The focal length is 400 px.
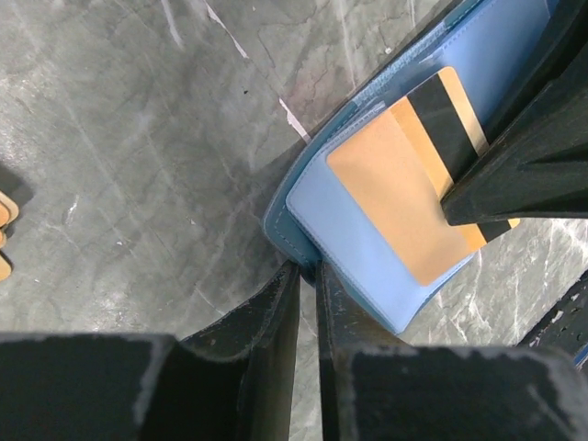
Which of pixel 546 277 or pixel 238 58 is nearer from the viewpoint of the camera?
pixel 238 58

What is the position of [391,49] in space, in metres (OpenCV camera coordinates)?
(0.036, -0.062, 0.141)

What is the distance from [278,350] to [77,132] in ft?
0.275

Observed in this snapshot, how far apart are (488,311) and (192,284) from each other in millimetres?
168

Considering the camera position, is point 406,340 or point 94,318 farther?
point 406,340

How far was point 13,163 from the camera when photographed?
4.44 inches

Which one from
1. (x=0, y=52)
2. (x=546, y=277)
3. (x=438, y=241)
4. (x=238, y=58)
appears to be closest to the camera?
(x=0, y=52)

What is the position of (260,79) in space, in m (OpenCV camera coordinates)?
(-0.010, -0.045, 0.128)

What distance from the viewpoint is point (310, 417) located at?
19.2 cm

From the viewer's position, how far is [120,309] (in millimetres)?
138

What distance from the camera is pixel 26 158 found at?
113mm

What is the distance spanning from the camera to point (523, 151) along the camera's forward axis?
0.127 metres

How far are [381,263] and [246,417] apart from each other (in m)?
0.113

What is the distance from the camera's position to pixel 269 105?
0.434ft

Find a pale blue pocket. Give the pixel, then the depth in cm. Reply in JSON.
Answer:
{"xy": [350, 248], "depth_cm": 15.2}

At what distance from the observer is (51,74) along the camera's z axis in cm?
10.9

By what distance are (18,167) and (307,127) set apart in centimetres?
8.6

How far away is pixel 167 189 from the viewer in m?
0.130

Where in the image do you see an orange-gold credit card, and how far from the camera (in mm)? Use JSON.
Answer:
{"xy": [396, 193], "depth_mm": 151}
